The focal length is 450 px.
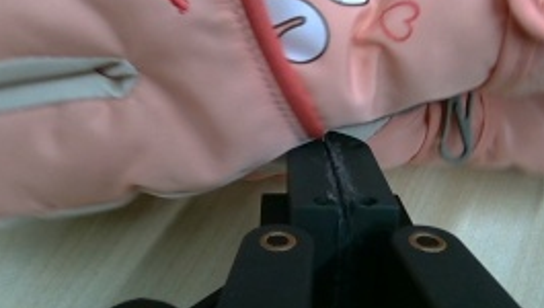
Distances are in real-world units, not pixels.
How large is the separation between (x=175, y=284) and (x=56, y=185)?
44 millimetres

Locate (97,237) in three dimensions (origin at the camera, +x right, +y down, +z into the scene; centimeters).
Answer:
(-4.7, 2.2, 12.2)

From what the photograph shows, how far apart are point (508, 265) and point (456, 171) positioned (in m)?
0.03

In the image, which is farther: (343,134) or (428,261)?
(343,134)

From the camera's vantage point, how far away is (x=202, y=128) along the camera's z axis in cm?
10.0

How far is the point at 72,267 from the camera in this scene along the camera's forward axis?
0.12m

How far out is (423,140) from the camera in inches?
4.68

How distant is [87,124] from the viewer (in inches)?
3.24

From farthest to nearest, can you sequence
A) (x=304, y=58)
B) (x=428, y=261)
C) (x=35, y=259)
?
(x=35, y=259)
(x=304, y=58)
(x=428, y=261)

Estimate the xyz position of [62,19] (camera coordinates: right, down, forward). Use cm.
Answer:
(-4.0, -2.6, 8.5)

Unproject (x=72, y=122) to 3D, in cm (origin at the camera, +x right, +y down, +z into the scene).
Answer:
(-3.6, -0.6, 8.2)

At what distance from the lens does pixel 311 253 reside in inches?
2.59

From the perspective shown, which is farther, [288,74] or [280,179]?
[280,179]

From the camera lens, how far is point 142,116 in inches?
3.38

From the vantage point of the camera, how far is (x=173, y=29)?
0.299ft

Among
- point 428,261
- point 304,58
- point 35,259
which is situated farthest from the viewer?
point 35,259

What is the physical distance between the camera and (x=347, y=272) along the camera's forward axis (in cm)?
7.8

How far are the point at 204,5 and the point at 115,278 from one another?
0.07 m

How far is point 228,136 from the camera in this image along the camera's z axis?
92mm

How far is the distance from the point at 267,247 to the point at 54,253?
77 mm

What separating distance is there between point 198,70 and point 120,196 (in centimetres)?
3.8

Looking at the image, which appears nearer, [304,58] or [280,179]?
[304,58]

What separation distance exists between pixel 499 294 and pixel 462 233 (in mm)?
87
